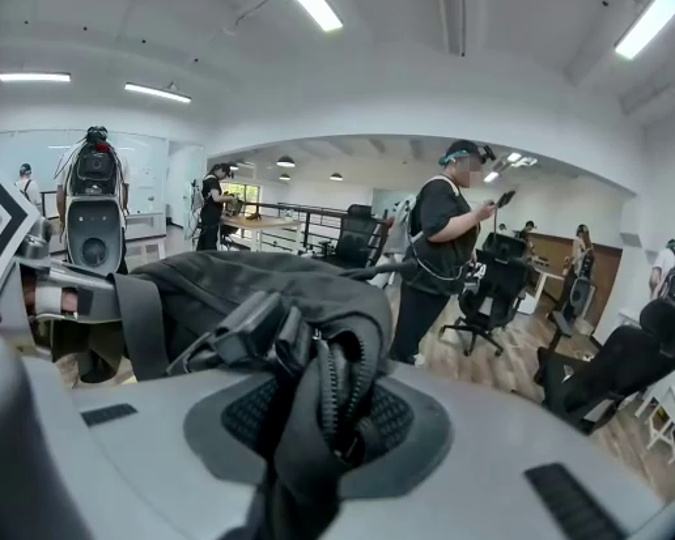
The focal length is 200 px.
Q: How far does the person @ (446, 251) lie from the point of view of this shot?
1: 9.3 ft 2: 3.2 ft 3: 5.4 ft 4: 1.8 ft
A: 2: 3.2 ft
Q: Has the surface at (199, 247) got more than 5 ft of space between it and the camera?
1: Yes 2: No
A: 1: Yes
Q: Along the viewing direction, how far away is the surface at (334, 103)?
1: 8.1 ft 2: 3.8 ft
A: 1: 8.1 ft
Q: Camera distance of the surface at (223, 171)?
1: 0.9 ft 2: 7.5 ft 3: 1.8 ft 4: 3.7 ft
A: 2: 7.5 ft
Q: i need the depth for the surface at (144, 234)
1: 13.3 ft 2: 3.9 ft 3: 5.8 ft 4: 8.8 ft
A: 2: 3.9 ft
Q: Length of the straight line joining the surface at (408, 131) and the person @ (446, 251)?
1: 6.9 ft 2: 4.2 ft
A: 1: 6.9 ft
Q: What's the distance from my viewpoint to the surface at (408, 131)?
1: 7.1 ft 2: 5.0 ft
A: 1: 7.1 ft
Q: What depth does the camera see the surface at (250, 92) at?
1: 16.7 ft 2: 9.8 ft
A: 2: 9.8 ft
